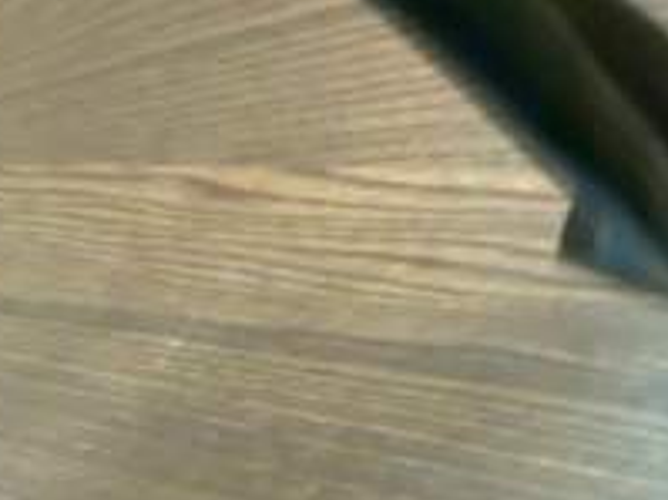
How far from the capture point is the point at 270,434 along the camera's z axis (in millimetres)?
441

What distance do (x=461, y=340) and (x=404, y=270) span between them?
0.040 m

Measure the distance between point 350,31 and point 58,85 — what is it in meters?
0.184

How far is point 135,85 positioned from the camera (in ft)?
1.819

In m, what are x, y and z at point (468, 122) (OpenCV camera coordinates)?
(0.055, -0.053, 0.445)

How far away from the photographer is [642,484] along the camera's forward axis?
362 mm

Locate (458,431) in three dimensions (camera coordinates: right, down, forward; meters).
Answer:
(0.045, 0.065, 0.400)

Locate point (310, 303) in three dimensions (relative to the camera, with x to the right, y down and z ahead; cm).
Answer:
(-1.0, 2.1, 45.2)

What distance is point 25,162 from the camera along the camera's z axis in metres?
0.577

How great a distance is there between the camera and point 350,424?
42.4cm

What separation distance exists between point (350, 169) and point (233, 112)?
78mm

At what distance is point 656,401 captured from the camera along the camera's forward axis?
368 millimetres

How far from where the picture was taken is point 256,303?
466mm

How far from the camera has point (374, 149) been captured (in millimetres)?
463

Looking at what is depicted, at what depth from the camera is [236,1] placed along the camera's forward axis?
0.538 metres

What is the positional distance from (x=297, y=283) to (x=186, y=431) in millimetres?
77
